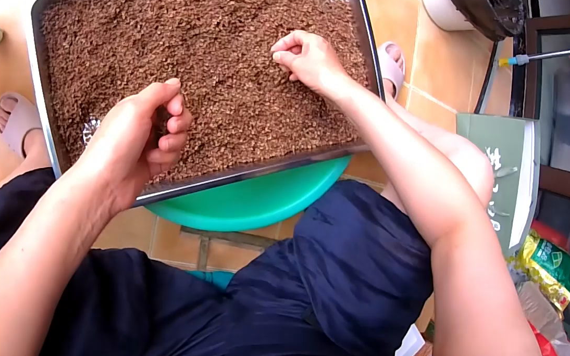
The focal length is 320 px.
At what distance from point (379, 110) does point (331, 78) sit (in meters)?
0.073

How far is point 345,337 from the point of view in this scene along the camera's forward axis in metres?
0.402

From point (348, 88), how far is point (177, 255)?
1.780ft

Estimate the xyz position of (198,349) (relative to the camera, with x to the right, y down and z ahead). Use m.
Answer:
(-0.101, 0.216, 0.350)

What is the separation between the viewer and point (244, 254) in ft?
2.503

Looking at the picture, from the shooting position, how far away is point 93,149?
0.217 metres

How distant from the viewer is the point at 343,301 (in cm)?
42.3

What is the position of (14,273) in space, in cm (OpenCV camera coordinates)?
(-20.8, 7.6, 17.6)

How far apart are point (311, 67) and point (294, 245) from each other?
27.2 centimetres

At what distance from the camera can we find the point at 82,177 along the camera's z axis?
207 millimetres

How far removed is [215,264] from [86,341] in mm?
505

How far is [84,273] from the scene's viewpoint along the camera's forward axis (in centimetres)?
28.7

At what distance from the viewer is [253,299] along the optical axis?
1.520 ft

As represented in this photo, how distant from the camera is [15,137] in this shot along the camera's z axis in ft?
1.577

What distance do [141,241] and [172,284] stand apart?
0.266 m

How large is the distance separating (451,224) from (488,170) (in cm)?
13.2

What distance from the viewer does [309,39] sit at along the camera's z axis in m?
0.414

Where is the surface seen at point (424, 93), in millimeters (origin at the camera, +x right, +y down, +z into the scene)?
(436, -255, 894)
